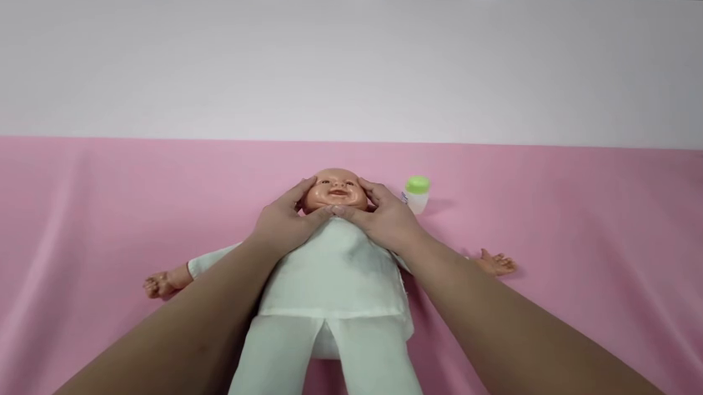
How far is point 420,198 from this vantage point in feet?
1.568

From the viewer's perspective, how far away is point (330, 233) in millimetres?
368

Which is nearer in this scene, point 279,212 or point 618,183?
point 279,212

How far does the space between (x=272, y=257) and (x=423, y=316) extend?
0.205 metres

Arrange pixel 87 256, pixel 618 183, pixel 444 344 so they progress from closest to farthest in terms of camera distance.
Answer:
pixel 444 344 → pixel 87 256 → pixel 618 183

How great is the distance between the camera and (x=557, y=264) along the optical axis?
1.426ft

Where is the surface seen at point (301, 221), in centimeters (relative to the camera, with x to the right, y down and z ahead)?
(-6.6, 4.1, 35.3)

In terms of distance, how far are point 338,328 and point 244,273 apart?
0.117 metres

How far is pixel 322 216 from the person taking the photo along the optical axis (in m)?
0.380

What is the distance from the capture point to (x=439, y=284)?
1.015 ft

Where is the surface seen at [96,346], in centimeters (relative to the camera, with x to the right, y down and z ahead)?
(-26.2, 20.0, 28.8)

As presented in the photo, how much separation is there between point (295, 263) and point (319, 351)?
0.111m

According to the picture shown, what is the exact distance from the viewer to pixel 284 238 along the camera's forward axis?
334 millimetres

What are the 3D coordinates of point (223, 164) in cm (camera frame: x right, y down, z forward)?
(-35.1, -12.1, 70.0)

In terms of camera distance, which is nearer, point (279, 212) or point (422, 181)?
point (279, 212)

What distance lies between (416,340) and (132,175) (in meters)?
0.723

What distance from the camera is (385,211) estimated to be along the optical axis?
370 mm

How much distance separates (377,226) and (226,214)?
330 millimetres

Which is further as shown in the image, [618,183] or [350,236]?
[618,183]

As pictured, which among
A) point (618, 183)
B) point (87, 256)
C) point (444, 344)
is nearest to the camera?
point (444, 344)

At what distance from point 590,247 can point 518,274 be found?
0.533ft

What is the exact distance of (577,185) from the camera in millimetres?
660

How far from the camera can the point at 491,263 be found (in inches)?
15.44
